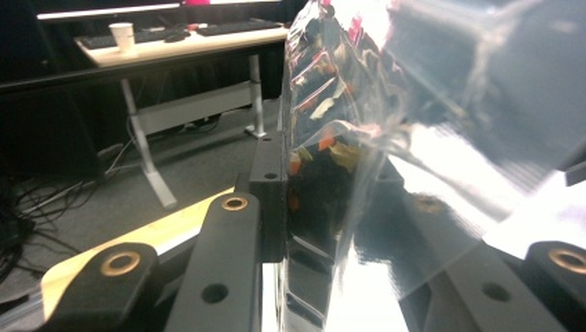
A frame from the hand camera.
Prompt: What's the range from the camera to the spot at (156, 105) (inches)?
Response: Depth: 63.5 in.

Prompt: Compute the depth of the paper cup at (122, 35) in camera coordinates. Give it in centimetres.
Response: About 109.1 cm.

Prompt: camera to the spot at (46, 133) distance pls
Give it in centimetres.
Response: Its depth is about 137.0 cm.

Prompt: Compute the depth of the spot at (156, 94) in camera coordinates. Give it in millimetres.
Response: The depth is 1825 mm.

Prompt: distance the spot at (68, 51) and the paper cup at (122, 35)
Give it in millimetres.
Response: My estimate is 500 mm.

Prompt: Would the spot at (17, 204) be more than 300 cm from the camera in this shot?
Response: No.

